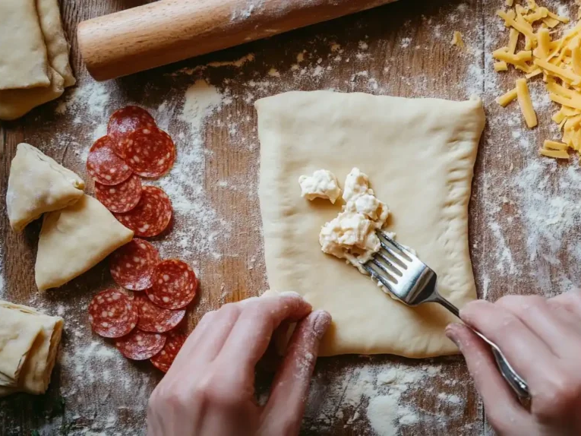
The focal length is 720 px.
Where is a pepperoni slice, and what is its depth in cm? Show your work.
Pixel: (149, 213)
Edges: (131, 229), (167, 196)
Size in the image = √((167 - 131)² + (229 - 196)²) = 49 px
Physical size ≈ 3.8 cm
Distance from the camera = focal length × physical size / size in the image = 720 × 3.8 / 49 = 55.8 cm
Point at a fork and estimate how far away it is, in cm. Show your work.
Pixel: (424, 291)
Edges: (377, 235), (528, 392)
Size in the image = √((528 - 377)² + (392 - 235)²) = 218 px
Physical size ≈ 15.8 cm
Distance from the camera = focal length × physical size / size in the image = 720 × 15.8 / 218 = 52.2 cm
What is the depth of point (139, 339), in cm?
54.7
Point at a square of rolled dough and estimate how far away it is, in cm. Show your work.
Pixel: (399, 177)
Edges: (351, 93), (399, 355)
Size in the image = √((399 - 351)² + (355 - 93)²) = 266 px
Physical size ≈ 20.1 cm
Distance from the camera = focal length × physical size / size in the image = 720 × 20.1 / 266 = 54.4 cm
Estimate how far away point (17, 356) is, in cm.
52.3
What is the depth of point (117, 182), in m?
0.553
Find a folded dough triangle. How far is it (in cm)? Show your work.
Pixel: (77, 241)
Edges: (36, 274), (111, 213)
Size in the image = √((111 - 36)² + (274 - 213)²) = 97 px
Physical size ≈ 7.2 cm
Distance from the camera = focal length × physical size / size in the image = 720 × 7.2 / 97 = 53.4 cm
